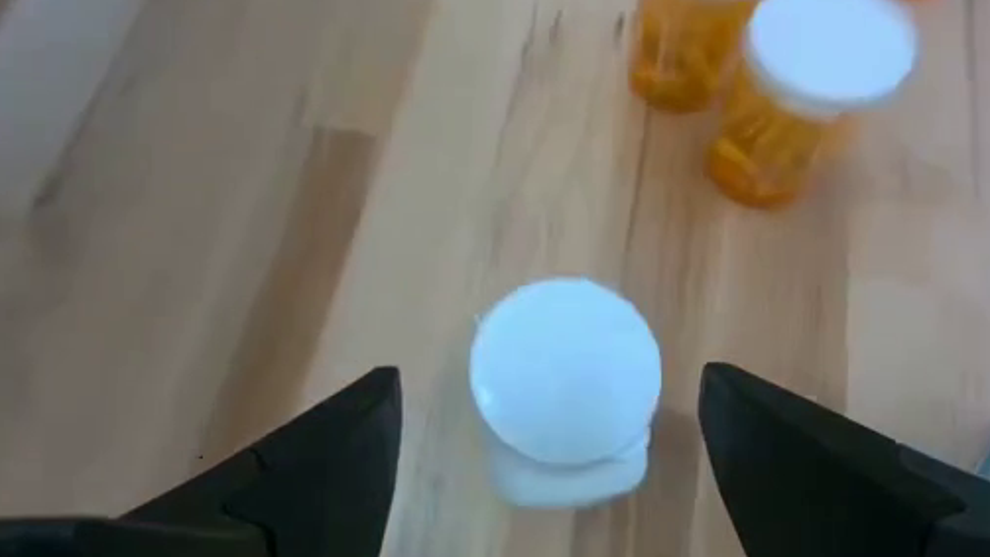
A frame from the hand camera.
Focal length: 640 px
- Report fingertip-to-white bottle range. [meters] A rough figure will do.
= 0.02
